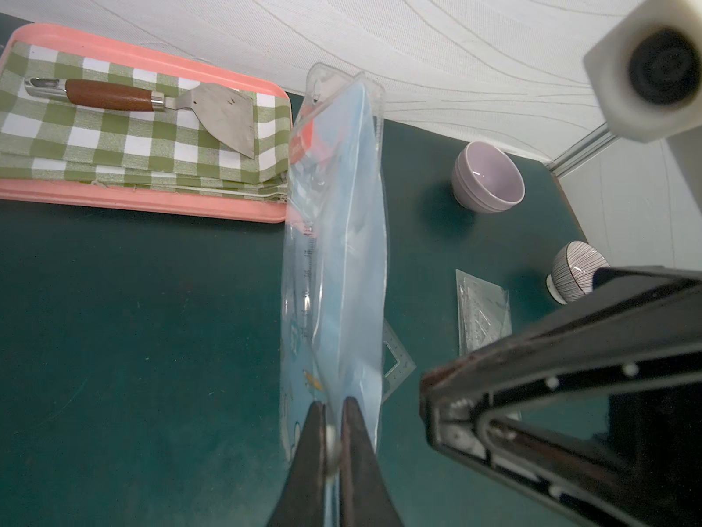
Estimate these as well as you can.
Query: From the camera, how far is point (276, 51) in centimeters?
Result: Approximately 39.8cm
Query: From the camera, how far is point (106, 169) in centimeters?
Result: Approximately 27.4cm
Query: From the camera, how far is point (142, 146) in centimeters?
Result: Approximately 30.0cm
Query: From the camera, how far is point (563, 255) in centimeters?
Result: Approximately 47.1cm
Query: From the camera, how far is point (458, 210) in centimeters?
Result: Approximately 49.5cm
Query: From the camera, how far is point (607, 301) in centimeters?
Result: Approximately 9.4cm
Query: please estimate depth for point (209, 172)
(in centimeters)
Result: Approximately 32.1cm
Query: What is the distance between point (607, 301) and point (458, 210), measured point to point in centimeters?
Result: Approximately 42.3cm
